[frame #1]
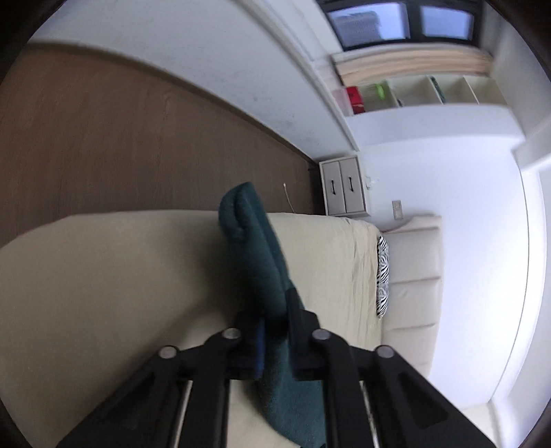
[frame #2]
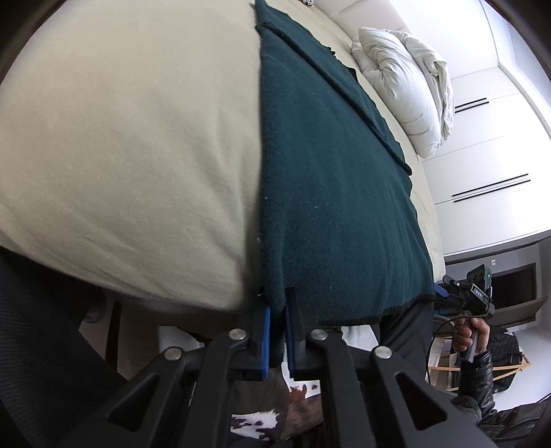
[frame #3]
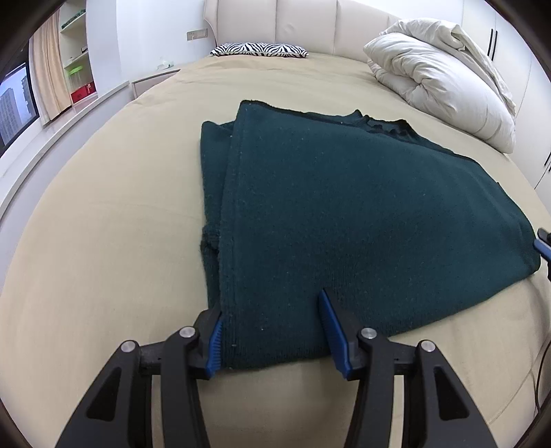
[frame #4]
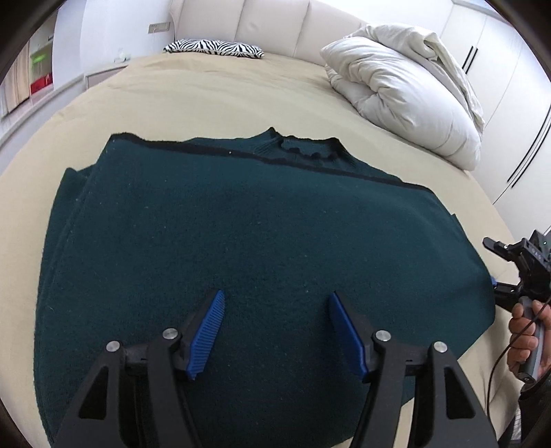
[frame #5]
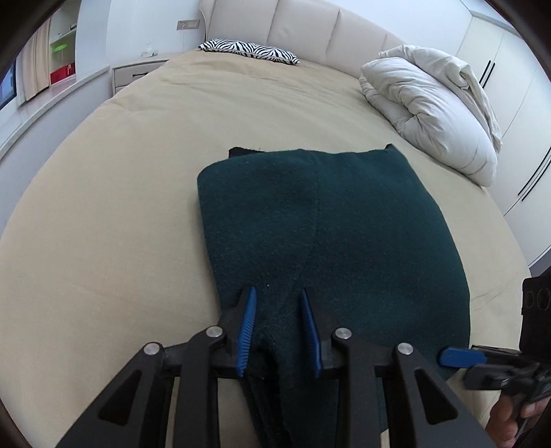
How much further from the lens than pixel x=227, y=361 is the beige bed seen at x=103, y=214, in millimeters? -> Approx. 69 mm
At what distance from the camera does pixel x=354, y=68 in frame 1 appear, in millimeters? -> Approx. 1305 mm
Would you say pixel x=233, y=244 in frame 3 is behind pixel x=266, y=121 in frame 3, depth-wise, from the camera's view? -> No
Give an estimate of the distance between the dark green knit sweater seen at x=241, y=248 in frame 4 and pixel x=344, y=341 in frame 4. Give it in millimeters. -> Approx. 79 mm
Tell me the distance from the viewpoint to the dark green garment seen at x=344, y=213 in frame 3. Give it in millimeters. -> Approx. 131 mm
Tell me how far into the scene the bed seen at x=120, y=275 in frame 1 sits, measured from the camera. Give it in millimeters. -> Approx. 78 mm
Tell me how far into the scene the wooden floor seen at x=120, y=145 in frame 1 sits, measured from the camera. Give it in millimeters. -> Approx. 471 mm
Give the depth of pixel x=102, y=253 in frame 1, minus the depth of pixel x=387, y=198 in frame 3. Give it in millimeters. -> -70 mm
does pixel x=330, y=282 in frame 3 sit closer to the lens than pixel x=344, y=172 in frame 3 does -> Yes
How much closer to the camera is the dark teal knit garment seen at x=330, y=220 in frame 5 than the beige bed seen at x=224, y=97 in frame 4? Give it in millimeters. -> 170 mm
